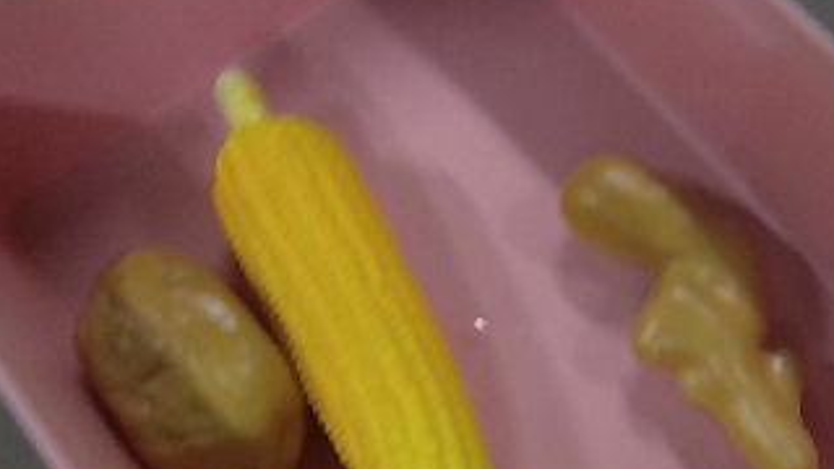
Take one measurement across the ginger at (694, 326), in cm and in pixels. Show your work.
Actual span ≈ 4.3 cm
Endpoints: (640, 354), (758, 293)
Span in pixels = √((758 − 640)² + (354 − 293)²) = 133 px
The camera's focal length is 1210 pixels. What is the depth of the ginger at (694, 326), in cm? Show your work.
Distance = focal length × actual span ÷ span in pixels = 1210 × 4.3 ÷ 133 = 39.1 cm
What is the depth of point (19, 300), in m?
0.399
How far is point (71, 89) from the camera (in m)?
0.420
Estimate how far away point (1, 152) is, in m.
0.421
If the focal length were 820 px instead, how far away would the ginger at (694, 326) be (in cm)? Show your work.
Distance = focal length × actual span ÷ span in pixels = 820 × 4.3 ÷ 133 = 26.5 cm
